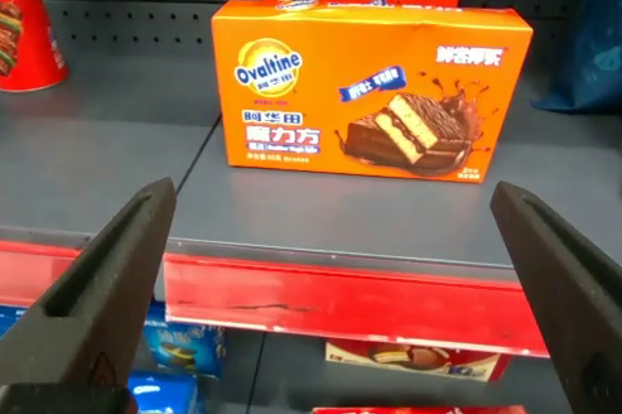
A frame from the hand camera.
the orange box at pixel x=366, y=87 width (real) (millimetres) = 99
